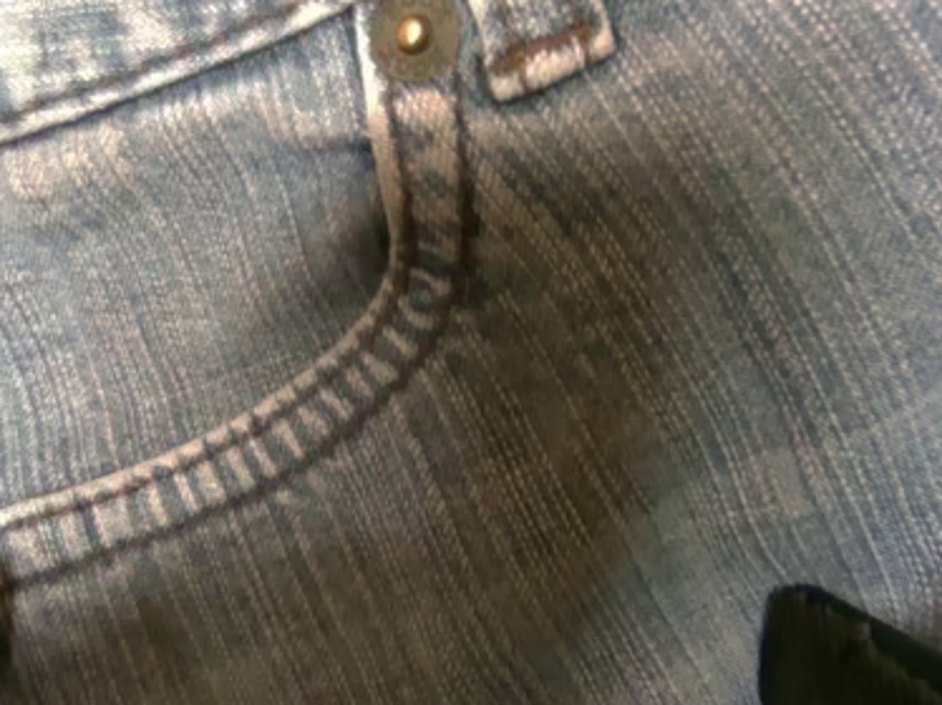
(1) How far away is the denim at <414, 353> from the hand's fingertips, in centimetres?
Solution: 3.4
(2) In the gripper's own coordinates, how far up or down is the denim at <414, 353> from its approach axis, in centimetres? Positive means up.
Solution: 2.2
